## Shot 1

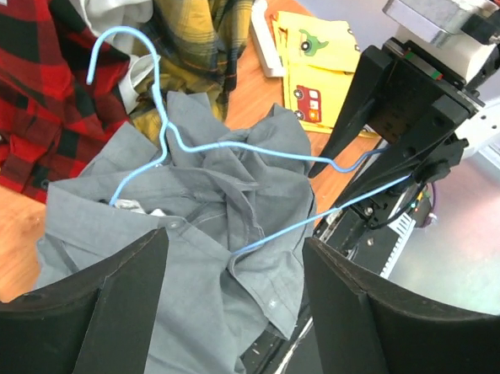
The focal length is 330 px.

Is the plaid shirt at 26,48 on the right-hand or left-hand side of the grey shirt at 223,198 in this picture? left
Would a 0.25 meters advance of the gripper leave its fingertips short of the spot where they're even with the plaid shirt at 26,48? No.
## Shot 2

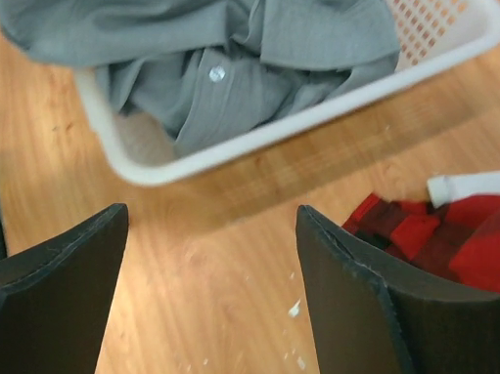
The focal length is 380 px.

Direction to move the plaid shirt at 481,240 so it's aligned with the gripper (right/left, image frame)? left
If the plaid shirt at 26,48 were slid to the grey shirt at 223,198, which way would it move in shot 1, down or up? down
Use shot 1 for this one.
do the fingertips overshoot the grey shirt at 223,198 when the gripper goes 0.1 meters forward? No.
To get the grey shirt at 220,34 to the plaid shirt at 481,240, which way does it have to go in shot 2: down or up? down
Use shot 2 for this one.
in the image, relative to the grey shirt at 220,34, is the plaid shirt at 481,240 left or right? right
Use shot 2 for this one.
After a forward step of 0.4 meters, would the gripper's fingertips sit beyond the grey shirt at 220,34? Yes.
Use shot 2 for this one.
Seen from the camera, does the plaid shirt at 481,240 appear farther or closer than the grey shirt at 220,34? closer
